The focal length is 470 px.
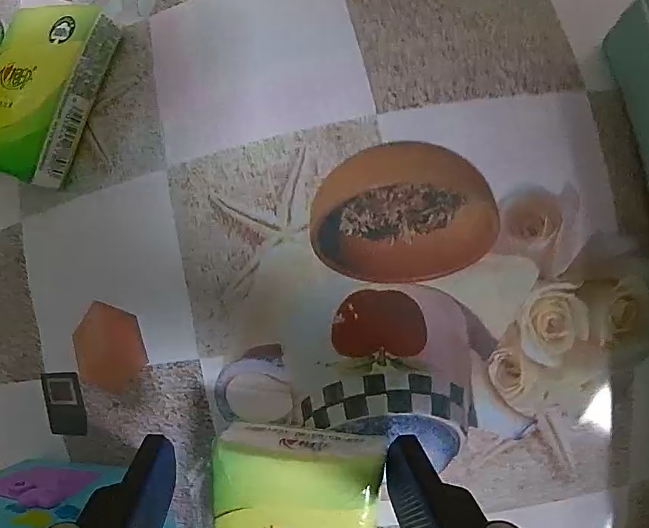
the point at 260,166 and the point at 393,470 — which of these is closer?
the point at 393,470

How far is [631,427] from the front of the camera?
11.4 cm

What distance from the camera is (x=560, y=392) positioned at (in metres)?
0.119

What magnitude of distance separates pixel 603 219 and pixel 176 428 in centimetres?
14.8

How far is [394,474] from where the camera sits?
10.4cm

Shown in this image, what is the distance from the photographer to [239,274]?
13.5 centimetres

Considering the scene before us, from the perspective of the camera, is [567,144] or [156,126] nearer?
[567,144]

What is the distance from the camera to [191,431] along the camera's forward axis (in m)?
0.137

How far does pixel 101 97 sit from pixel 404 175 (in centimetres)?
10.8

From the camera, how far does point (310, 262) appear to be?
0.131 m

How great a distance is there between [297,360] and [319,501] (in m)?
0.042

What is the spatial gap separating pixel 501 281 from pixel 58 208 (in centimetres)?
14.8

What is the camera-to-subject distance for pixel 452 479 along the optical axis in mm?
124

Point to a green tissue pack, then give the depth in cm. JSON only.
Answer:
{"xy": [296, 526], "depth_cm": 10.5}

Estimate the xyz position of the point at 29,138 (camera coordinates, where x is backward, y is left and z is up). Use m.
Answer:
(-0.125, 0.094, 0.044)

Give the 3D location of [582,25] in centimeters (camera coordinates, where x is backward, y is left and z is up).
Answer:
(-11.8, -8.3, 7.8)

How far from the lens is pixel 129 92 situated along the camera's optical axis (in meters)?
0.142
